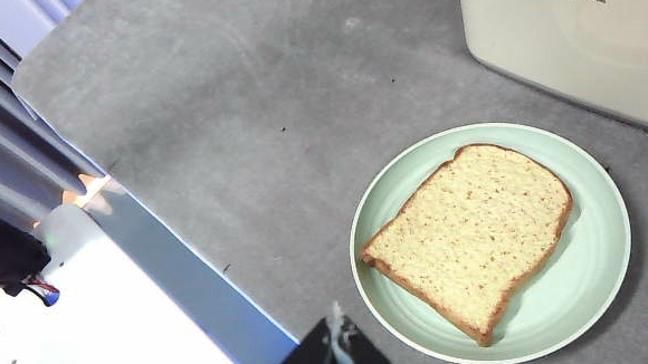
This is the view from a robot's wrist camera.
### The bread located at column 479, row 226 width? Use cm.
around 11.0 centimetres

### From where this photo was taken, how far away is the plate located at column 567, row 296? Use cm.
around 35.4 centimetres

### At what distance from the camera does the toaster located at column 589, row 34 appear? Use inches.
around 13.5 inches

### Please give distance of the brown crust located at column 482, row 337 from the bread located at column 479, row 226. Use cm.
around 8.5 centimetres

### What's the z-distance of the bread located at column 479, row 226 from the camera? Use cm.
around 38.0 centimetres

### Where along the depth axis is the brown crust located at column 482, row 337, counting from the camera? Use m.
around 0.347 metres

